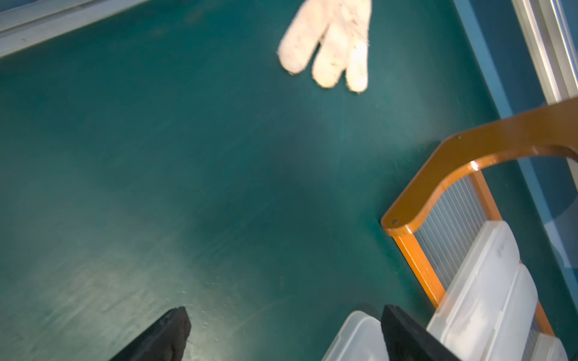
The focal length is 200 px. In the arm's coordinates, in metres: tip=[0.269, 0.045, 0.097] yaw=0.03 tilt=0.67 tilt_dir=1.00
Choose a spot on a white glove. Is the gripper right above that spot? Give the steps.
White glove: pixel (330, 21)
Spot straight below the gripper: (245, 265)
Error right in the picture: about 0.083 m
Error up in the picture: about 0.225 m
Picture right, in the arm's axes = (cos(yaw), sin(yaw)) = (cos(0.03), sin(0.03)) = (1.000, 0.030)
Picture up, in the arm's axes = (-sin(yaw), cos(yaw)) = (-0.030, 1.000)
Move = error right * picture right + error up * picture up = 0.083 * (1.000, 0.030) + 0.225 * (-0.030, 1.000) = (0.076, 0.227) m
New position = tip + move = (0.269, 0.045) + (0.076, 0.227) = (0.345, 0.272) m
Distance to move = sqrt(0.076^2 + 0.227^2) = 0.239 m
Lined up (within 0.02 m)? 0.239 >= 0.02, so no
